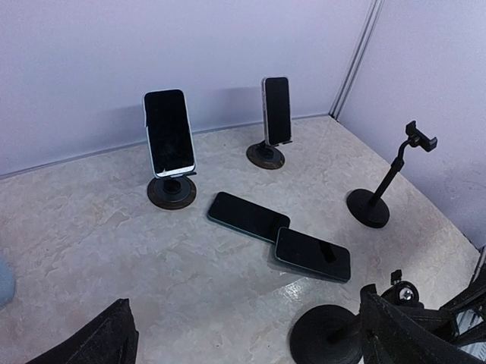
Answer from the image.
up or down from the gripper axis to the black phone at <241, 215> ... down
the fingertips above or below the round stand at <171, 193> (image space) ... below
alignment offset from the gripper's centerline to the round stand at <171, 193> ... left by 13.2 cm; down by 14.1 cm
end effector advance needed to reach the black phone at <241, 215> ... 34.2 cm
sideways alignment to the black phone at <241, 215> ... left by 0.3 cm
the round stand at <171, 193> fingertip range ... 40.8 cm
